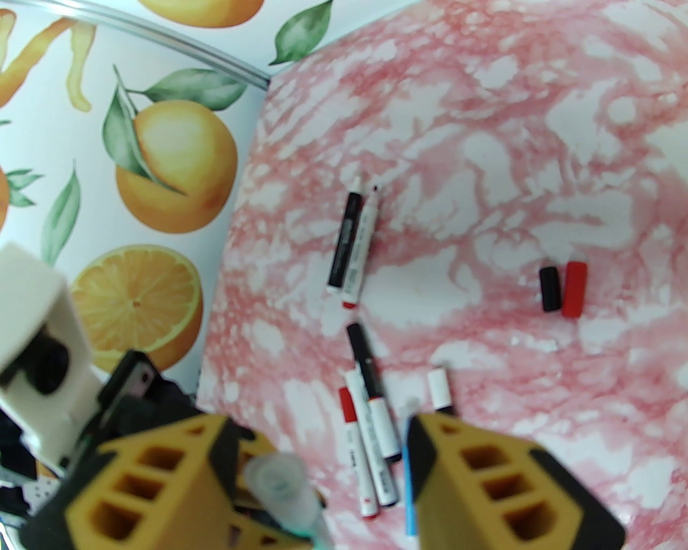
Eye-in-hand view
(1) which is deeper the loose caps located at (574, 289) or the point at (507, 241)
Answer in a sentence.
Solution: It's the point at (507, 241).
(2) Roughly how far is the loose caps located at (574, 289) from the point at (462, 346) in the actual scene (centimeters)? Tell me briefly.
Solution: About 10.4 centimetres.
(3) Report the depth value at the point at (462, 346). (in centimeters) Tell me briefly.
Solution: 26.6 centimetres or so.
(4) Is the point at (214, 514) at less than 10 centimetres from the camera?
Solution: Yes.
